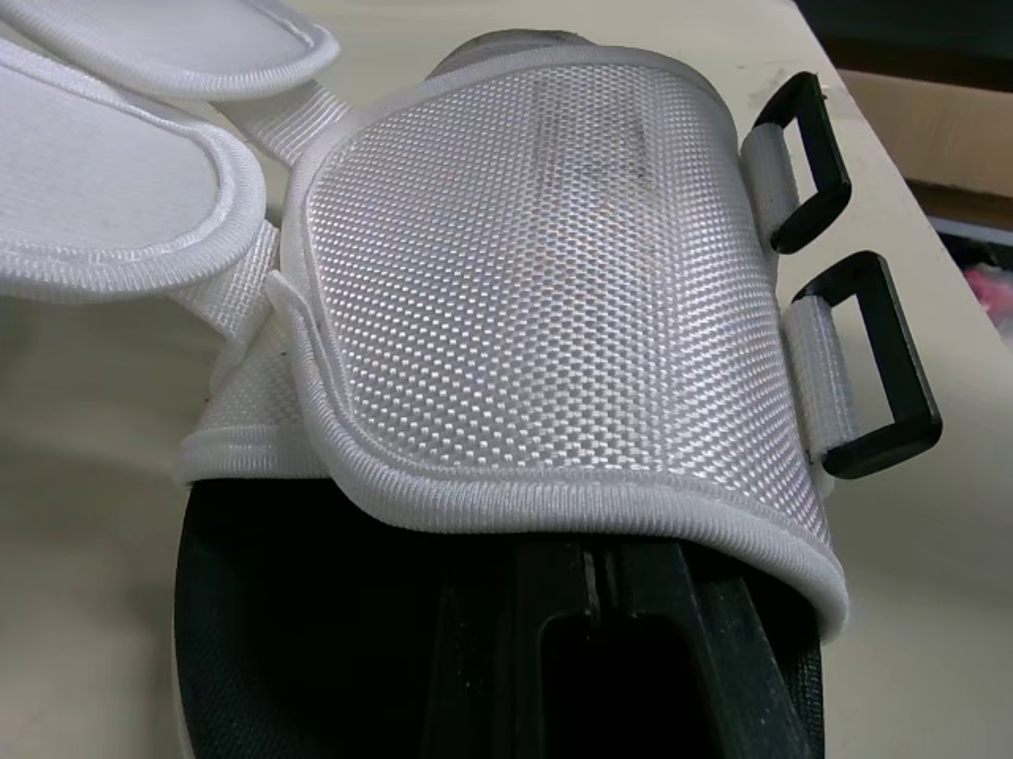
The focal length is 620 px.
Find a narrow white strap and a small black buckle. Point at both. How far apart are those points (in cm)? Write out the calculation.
Narrow white strap: at (282, 122), depth ≈ 12.5 cm
Small black buckle: at (860, 275), depth ≈ 9.3 cm
Difference in the image plane ≈ 10.6 cm
Depth difference = 12.5 - 9.3 = 3.2 cm
Total distance = √(difference in the image plane² + depth difference²) = √(10.6² + 3.2²) = 11.1 cm
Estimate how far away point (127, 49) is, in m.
0.105
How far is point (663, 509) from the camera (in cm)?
6.5
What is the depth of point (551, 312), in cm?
8.1
